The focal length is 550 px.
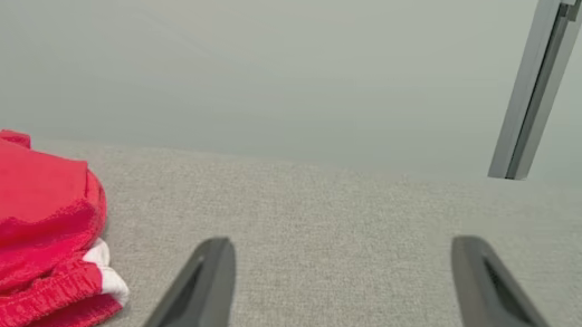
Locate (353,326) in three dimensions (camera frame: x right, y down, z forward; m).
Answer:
(0.030, 0.079, 0.265)

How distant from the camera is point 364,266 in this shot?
31.0 centimetres

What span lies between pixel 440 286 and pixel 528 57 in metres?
0.49

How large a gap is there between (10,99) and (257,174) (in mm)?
458

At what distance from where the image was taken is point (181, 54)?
0.69 m

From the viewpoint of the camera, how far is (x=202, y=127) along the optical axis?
737 millimetres

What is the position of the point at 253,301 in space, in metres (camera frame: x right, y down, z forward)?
(-0.019, 0.070, 0.279)

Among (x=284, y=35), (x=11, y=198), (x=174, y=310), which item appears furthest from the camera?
(x=284, y=35)

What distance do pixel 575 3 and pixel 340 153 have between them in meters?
0.35

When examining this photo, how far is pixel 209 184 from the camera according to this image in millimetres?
393

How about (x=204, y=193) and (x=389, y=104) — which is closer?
(x=204, y=193)

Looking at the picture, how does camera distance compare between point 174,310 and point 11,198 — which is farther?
point 11,198

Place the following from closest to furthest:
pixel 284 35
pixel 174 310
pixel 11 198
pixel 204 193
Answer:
1. pixel 174 310
2. pixel 11 198
3. pixel 204 193
4. pixel 284 35

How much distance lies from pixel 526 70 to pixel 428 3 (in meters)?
0.16

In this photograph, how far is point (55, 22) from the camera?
68.1 cm

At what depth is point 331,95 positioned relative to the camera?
713mm

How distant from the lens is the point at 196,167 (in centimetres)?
41.6

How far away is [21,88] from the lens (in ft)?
2.36

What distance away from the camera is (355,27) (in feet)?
2.21

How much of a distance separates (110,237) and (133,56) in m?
0.42

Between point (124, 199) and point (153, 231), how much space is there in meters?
0.04

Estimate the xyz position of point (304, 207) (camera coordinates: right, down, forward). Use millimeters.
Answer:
(9, 30, 371)

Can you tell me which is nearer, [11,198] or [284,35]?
[11,198]
